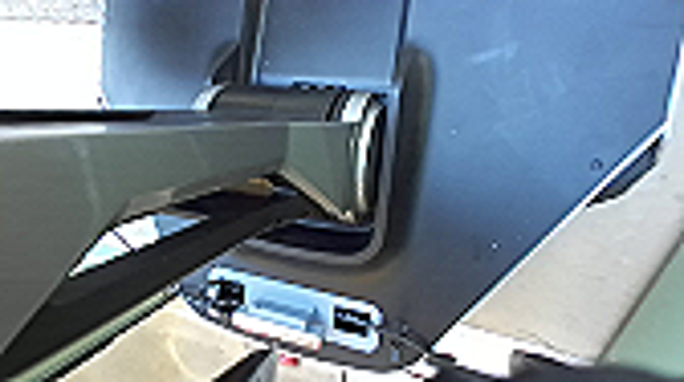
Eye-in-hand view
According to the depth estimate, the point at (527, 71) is 336 mm from the camera.
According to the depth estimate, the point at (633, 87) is 310 mm from the camera.
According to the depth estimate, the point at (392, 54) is 383 mm from the camera.
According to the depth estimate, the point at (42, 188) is 101 mm from the camera.
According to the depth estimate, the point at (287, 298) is 422 mm from the camera.
